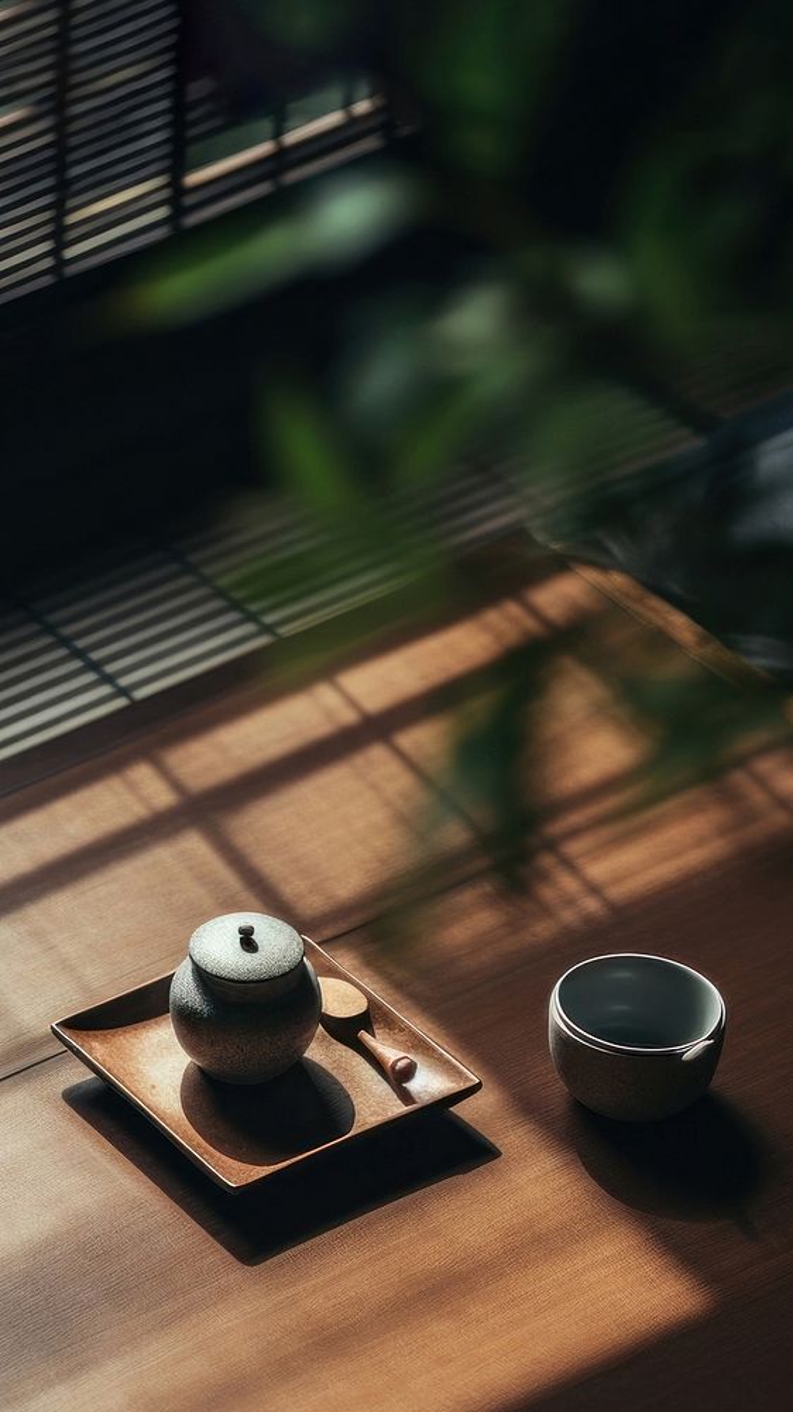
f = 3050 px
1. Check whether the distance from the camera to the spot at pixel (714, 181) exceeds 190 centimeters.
No
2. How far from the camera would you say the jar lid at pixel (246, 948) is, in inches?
66
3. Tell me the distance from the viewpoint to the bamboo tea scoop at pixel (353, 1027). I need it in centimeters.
174
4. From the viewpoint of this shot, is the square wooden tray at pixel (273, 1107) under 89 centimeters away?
No
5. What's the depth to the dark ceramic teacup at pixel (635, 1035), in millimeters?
1711
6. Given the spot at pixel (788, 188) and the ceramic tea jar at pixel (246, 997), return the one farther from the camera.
ceramic tea jar at pixel (246, 997)
